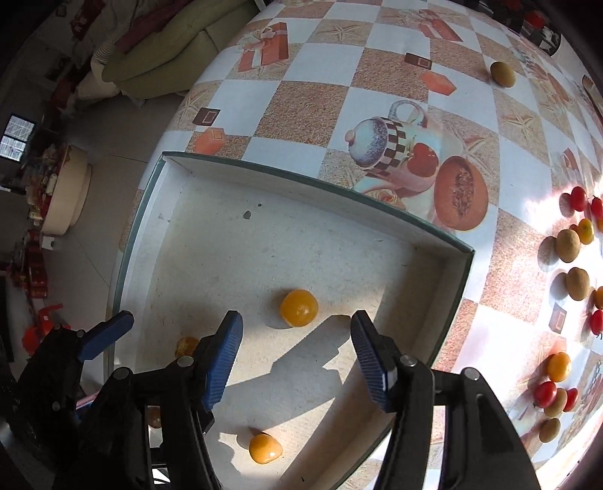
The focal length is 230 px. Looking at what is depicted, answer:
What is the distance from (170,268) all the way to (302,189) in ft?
0.406

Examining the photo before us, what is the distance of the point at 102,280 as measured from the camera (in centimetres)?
105.6

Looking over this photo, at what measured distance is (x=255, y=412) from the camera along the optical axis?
5.43 inches

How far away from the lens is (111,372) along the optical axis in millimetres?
149

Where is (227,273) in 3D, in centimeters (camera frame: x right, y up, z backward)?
(-4.6, -1.1, -15.3)

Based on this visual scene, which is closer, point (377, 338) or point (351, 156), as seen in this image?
point (377, 338)

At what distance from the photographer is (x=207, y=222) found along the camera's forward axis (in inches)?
6.36

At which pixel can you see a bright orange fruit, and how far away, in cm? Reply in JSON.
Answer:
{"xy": [299, 308], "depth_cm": 12.0}

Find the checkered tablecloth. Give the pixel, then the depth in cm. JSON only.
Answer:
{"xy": [302, 102], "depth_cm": 15.4}

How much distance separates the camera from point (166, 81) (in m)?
0.741

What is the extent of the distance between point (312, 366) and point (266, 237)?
0.087m

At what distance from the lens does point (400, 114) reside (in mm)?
132

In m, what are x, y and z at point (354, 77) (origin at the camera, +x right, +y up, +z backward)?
(0.049, 0.148, -0.144)

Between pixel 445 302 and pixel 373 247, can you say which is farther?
pixel 373 247

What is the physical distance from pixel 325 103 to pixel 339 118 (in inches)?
0.81

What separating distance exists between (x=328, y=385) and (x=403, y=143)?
16.5 cm

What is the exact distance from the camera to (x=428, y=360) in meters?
0.087

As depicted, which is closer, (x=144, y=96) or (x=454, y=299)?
(x=454, y=299)

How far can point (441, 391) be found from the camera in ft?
0.202
